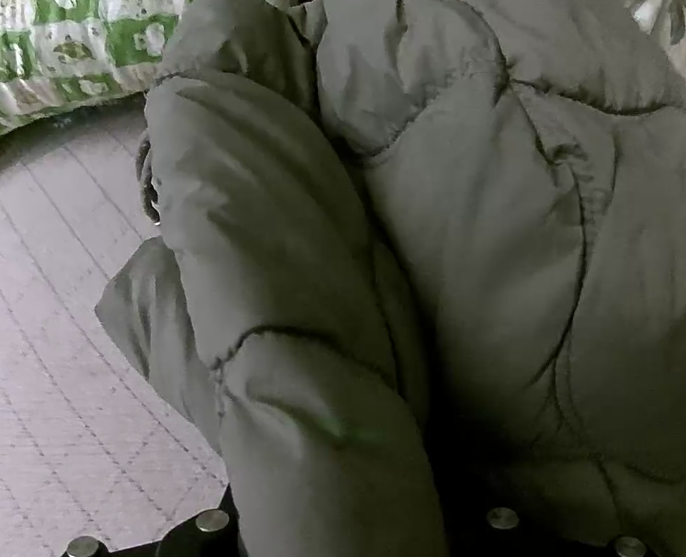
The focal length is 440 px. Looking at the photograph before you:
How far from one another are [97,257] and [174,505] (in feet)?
0.55

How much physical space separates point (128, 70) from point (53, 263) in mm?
138

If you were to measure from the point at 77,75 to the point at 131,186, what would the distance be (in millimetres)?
97

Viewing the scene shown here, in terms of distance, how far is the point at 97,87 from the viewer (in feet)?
0.79

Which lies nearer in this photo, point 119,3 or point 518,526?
point 518,526

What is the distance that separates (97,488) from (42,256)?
0.541 feet

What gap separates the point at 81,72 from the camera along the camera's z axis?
219 mm

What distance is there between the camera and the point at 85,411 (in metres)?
0.21

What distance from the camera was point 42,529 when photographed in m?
0.17

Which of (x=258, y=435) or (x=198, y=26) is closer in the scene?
(x=258, y=435)

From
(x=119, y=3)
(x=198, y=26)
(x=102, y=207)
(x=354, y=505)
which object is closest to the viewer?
(x=354, y=505)

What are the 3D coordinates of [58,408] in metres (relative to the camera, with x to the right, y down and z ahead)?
(-0.167, 0.071, 0.205)

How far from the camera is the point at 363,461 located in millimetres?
64

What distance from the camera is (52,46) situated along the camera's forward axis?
193 millimetres

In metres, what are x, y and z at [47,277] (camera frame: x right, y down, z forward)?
(-0.200, -0.007, 0.246)

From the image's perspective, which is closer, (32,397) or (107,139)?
(32,397)

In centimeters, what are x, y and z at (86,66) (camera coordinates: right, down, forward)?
(-16.1, -13.9, 21.6)

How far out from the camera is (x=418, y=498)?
6.5cm

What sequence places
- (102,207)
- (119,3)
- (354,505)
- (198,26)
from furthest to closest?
(102,207)
(119,3)
(198,26)
(354,505)

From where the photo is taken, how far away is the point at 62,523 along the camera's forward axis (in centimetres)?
17.0

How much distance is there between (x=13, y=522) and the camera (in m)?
0.16

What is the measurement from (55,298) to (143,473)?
131mm
